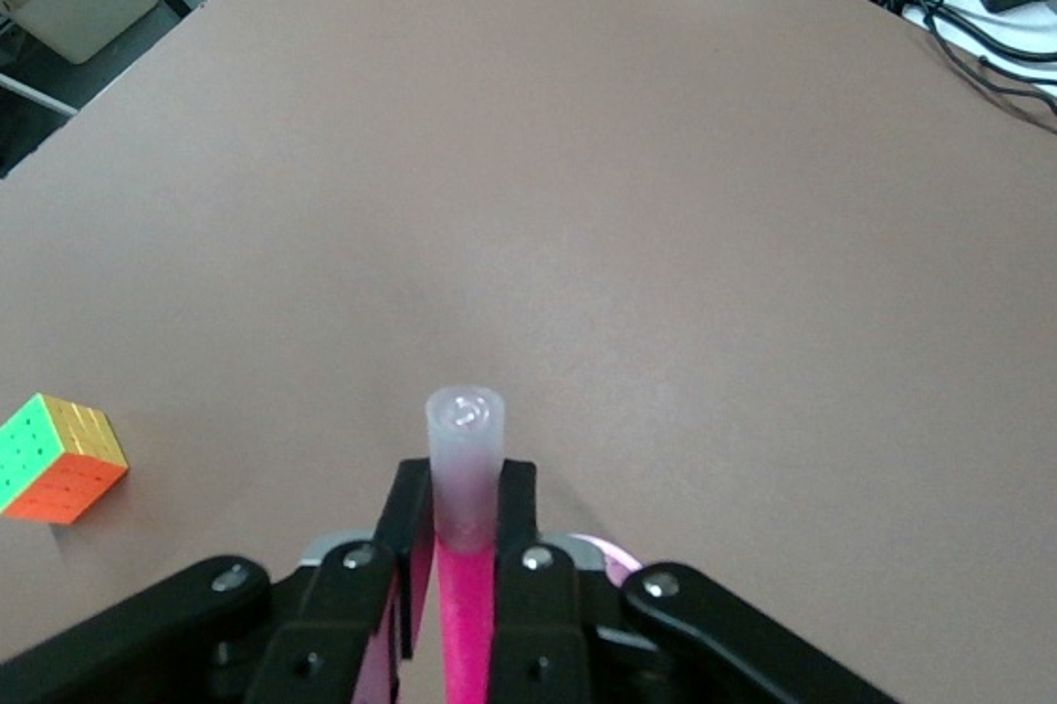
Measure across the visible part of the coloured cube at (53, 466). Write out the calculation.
Actual span: about 8.2 cm
Endpoints: (8, 420), (90, 503)
Apparent span = sqrt((90 - 8)^2 + (503 - 420)^2) = 117 px
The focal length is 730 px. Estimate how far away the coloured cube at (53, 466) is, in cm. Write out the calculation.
Distance from the camera = focal length * actual span / apparent span = 730 * 8.2 / 117 = 51.2 cm
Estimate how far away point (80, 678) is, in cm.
8.9
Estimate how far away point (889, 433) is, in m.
0.389
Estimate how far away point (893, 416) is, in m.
0.391
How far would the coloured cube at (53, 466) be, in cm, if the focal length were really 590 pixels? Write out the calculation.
Distance from the camera = focal length * actual span / apparent span = 590 * 8.2 / 117 = 41.4 cm
